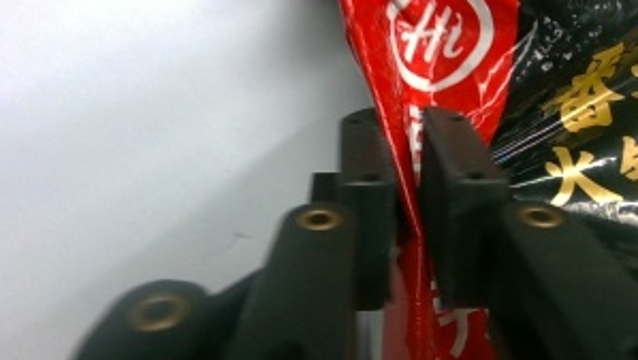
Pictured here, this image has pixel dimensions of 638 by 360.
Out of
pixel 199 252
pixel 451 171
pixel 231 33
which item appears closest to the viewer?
pixel 451 171

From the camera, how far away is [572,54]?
9.8 centimetres

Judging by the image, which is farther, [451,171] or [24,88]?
[24,88]

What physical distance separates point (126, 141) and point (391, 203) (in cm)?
7.3

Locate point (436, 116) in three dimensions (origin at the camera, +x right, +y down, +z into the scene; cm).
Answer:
(2.4, -1.3, 9.1)

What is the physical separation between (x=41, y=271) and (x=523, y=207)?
10.1 cm

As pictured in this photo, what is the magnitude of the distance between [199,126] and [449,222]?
2.86 inches

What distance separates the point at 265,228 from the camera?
11.5 cm

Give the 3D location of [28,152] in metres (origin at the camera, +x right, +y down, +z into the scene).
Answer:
(-0.068, -0.007, 0.116)

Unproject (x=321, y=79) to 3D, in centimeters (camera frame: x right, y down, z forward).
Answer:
(0.1, -2.8, 13.0)

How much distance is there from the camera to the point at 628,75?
0.099 m

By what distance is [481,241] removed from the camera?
0.076 meters

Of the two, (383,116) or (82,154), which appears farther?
(82,154)

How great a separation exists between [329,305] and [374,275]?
24 millimetres

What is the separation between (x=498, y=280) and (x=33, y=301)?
0.315 feet

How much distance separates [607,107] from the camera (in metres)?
0.097

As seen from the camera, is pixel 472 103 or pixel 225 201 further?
pixel 225 201

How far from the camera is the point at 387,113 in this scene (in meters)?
0.091

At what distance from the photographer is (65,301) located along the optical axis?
4.17 inches

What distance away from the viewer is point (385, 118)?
0.298ft

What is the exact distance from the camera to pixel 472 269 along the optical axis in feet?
0.255

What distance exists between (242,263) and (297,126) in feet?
0.126

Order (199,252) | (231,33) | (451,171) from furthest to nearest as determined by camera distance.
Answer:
(231,33)
(199,252)
(451,171)
